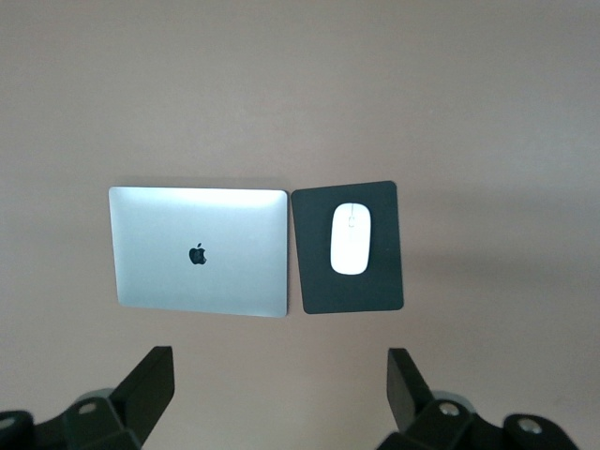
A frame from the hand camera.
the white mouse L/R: Right
